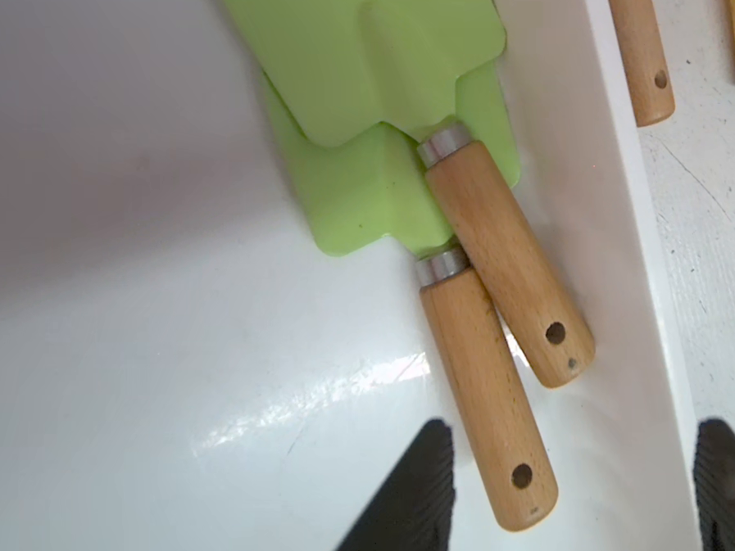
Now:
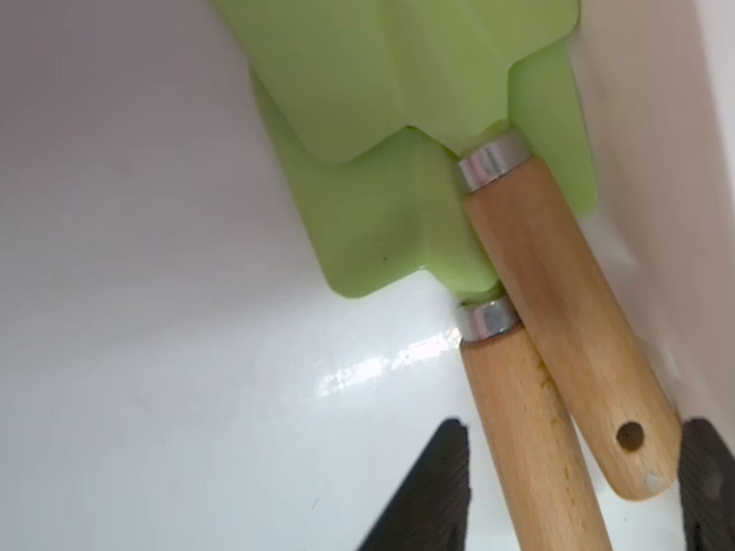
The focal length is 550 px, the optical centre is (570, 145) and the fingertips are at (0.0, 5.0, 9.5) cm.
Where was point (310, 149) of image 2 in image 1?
[309, 134]
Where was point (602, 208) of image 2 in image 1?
[526, 184]
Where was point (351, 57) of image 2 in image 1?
[340, 70]
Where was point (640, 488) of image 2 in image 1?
[563, 372]
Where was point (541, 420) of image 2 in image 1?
[487, 338]
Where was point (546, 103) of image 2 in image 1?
[483, 106]
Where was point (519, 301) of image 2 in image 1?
[469, 243]
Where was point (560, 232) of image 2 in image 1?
[499, 189]
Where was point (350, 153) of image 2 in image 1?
[339, 139]
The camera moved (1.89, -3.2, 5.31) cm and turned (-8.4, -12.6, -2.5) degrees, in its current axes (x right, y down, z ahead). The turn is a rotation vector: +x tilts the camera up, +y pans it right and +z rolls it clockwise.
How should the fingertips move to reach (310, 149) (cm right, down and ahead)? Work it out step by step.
In image 1: (309, 134)
Lens distortion: small
With the camera's turn undone = (309, 134) rotated by (8.4, 12.6, 2.5) degrees = (445, 48)
Disparity in x = 445 - 310 = 135 px
Pixels from centre = 445 - 570 = -125 px
Depth = (focal length * move right - pixels from centre * move ahead) / disparity = (550 * 1.89 - (-125) * 5.31) / 135 = (1039.5 - (-663.75)) / 135 = 1703.25 / 135 = 12.6 cm
Right of the camera = (x - centre x) * depth / focal length = (310 - 570) * 12.6 / 550 = -6.0 cm
Down from the camera = (y - centre y) * depth / focal length = (149 - 145) * 12.6 / 550 = 0.1 cm
Offset = (right, down, depth) - fingertips = (-6.0, 0.1, 12.6) - (0.0, 5.0, 9.5) = (-6.0, -4.9, 3.1) cm
Between the fingers? no
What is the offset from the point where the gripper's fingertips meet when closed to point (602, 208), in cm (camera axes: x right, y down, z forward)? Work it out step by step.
In image 1: (526, 184)
Lens distortion: small
With the camera's turn undone = (526, 184) rotated by (8.4, 12.6, 2.5) degrees = (648, 104)
Disparity in y = 104 - 208 = -104 px
Pixels from centre = 104 - 145 = -41 px
Depth = (focal length * move down - pixels from centre * move ahead) / disparity = (550 * (-3.2) - (-41) * 5.31) / (-104) = (-1760 - (-217.71)) / (-104) = -1542.29 / (-104) = 14.8 cm
Right of the camera = (x - centre x) * depth / focal length = (602 - 570) * 14.8 / 550 = 0.9 cm
Down from the camera = (y - centre y) * depth / focal length = (208 - 145) * 14.8 / 550 = 1.7 cm
Offset = (right, down, depth) - fingertips = (0.9, 1.7, 14.8) - (0.0, 5.0, 9.5) = (0.9, -3.3, 5.3) cm
Between the fingers? no
